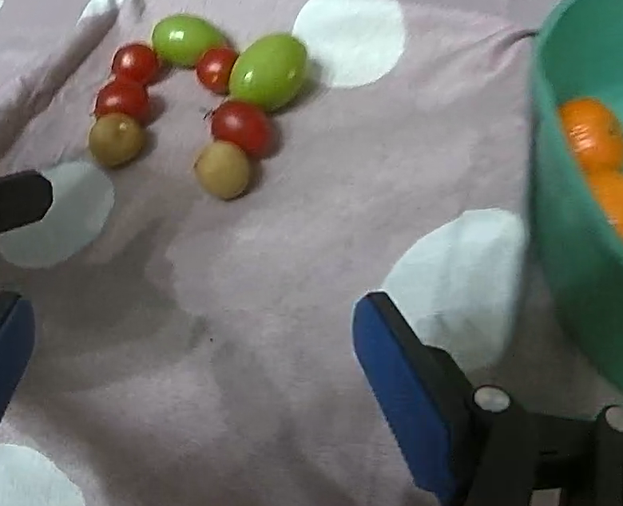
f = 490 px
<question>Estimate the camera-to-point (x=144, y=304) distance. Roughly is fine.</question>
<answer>around 20 centimeters</answer>
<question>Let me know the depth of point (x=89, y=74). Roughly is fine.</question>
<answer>around 28 centimeters</answer>
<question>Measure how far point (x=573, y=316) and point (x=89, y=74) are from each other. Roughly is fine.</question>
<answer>around 30 centimeters</answer>
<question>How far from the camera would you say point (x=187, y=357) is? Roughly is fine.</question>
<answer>around 19 centimeters</answer>
